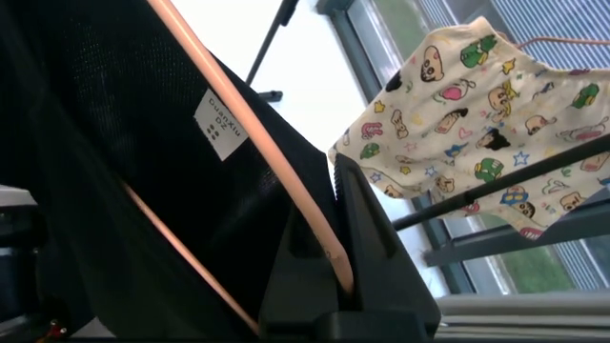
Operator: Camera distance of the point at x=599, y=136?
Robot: 42.3 cm.
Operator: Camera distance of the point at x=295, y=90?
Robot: 148.6 cm.
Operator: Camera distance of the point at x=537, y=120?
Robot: 47.3 cm.
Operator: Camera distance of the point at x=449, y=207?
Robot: 61.2 cm.
